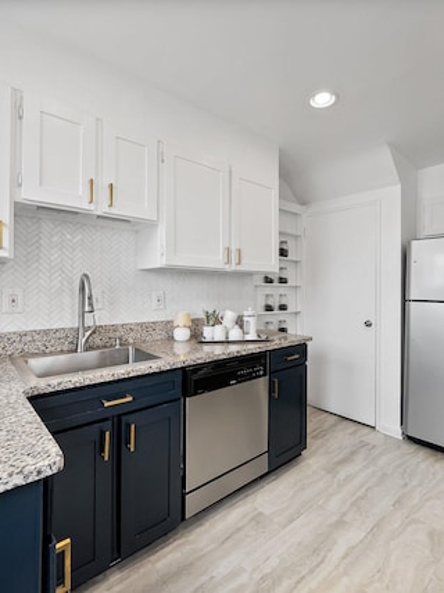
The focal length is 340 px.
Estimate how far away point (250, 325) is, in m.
2.365
